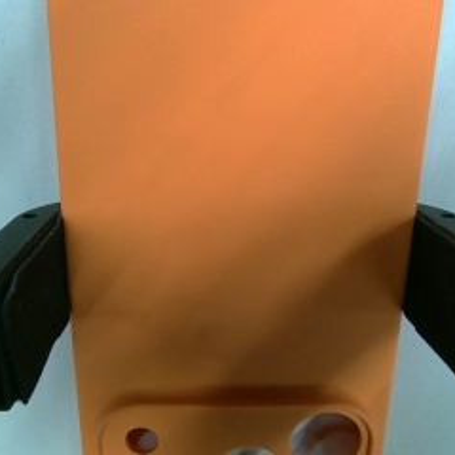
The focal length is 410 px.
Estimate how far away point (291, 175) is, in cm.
7.9
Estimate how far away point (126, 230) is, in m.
0.08
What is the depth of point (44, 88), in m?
0.09
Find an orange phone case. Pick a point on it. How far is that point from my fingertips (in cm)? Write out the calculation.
Where the fingertips would meet: at (245, 235), depth ≈ 11.2 cm
Orange phone case: at (243, 107), depth ≈ 7.6 cm
Ahead = object depth - fingertip depth = 7.6 - 11.2 = -3.6 cm
Right of the fingertips ≈ -0.3 cm
Down from the fingertips ≈ -2.4 cm
Total distance = √(ahead² + right² + down²) = √((-3.6)² + (-0.3)² + (-2.4)²) = 4.3 cm
